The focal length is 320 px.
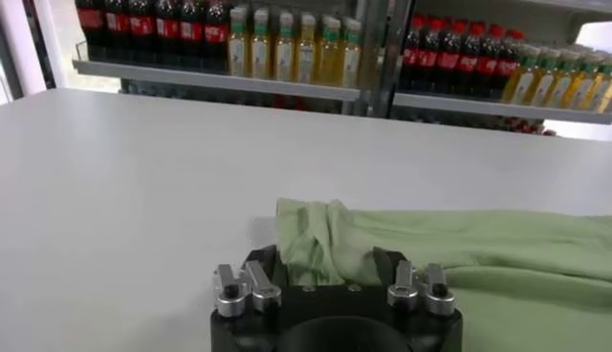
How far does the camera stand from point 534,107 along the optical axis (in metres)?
1.124

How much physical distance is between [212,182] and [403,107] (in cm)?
114.5

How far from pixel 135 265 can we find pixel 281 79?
2.934 feet

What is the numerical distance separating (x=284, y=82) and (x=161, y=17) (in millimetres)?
402

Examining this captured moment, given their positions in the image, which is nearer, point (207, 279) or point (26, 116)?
point (207, 279)

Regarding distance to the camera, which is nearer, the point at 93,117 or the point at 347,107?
the point at 93,117

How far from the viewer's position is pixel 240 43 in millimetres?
963

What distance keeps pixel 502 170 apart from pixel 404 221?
0.239 meters

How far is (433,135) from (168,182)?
40.9cm

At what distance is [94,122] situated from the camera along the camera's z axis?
404 millimetres

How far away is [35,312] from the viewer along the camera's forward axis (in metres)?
0.179

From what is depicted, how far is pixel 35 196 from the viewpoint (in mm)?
266

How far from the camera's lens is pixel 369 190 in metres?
0.342

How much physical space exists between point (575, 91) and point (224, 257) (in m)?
1.393

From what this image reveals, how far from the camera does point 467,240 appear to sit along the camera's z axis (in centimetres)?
26.4

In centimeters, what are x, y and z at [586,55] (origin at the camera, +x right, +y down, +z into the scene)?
(97.8, -43.5, 109.1)

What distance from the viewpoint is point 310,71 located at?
101.5cm

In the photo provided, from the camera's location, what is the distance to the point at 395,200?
0.331 metres

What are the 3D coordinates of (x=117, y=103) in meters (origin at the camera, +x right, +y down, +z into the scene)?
(-0.282, -0.115, 0.467)

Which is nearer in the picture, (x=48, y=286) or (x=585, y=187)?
(x=48, y=286)

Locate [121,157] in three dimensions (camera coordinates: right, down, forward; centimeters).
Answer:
(-19.9, -2.6, 33.9)

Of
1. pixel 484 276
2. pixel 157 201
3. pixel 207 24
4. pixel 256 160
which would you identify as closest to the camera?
pixel 484 276

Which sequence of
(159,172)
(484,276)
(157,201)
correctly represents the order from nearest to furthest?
(484,276) → (157,201) → (159,172)
